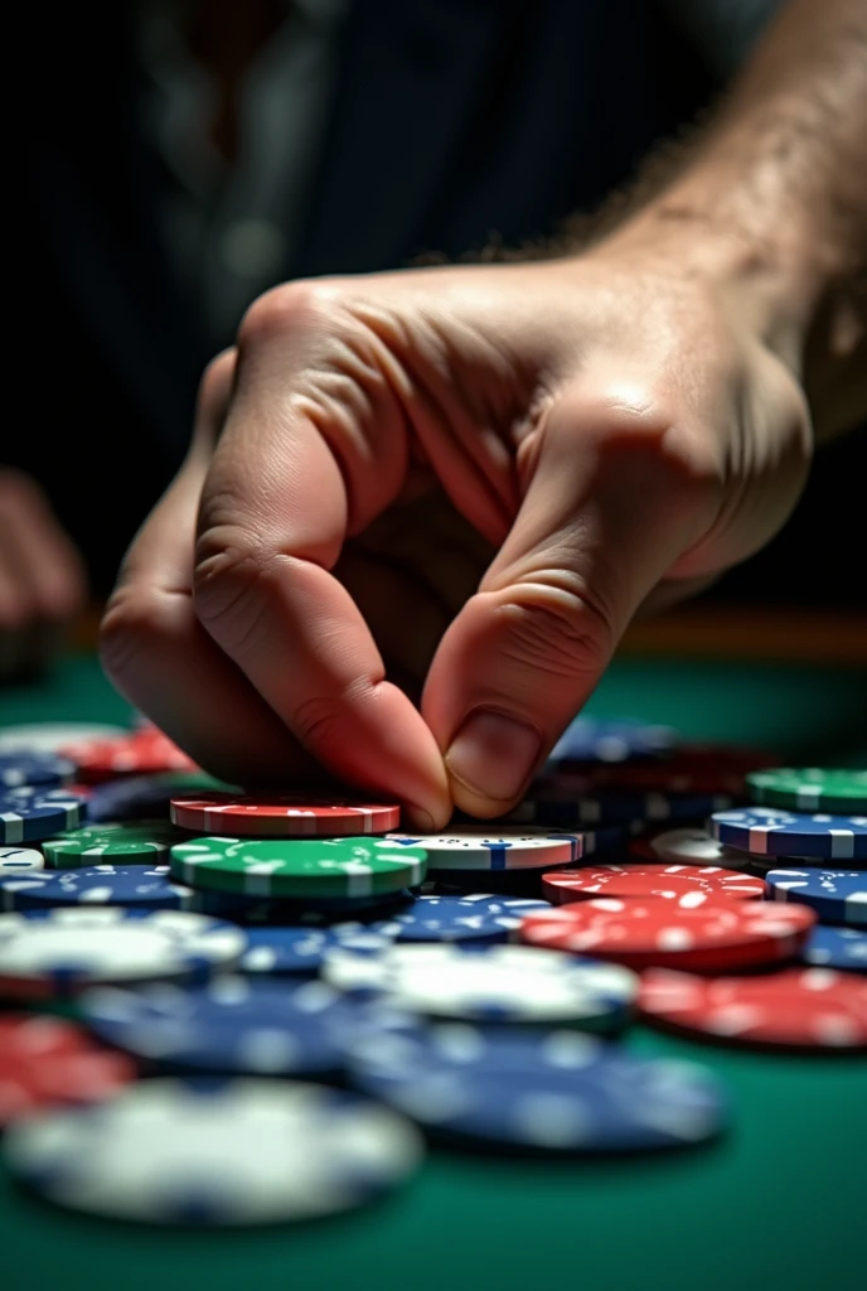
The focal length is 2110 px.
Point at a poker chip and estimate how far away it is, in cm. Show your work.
Position in the image: (536, 1087)
Endpoints: (349, 1062), (726, 1116)
Size in pixels = sqrt((726 - 349)^2 + (1116 - 1062)^2) = 381 px
Actual size: about 4.2 cm
Depth = focal length * actual size / size in pixels = 2110 * 4.2 / 381 = 23.3 cm
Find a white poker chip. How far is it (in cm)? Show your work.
Position in the image: (489, 982)
Endpoints: (321, 967), (634, 996)
Size in pixels = sqrt((634 - 321)^2 + (996 - 967)^2) = 314 px
Actual size: about 3.9 cm
Depth = focal length * actual size / size in pixels = 2110 * 3.9 / 314 = 26.2 cm
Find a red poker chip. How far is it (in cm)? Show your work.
Position in the image: (672, 931)
Endpoints: (521, 928), (807, 936)
Size in pixels = sqrt((807 - 521)^2 + (936 - 928)^2) = 286 px
Actual size: about 3.9 cm
Depth = focal length * actual size / size in pixels = 2110 * 3.9 / 286 = 28.8 cm
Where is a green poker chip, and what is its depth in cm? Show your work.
Position in the image: (299, 866)
Endpoints: (172, 864), (425, 866)
Size in pixels = sqrt((425 - 172)^2 + (866 - 864)^2) = 253 px
Actual size: about 3.6 cm
Depth = focal length * actual size / size in pixels = 2110 * 3.6 / 253 = 30.0 cm
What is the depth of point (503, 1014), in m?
0.253
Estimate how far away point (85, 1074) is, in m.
0.237
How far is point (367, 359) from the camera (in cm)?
38.0
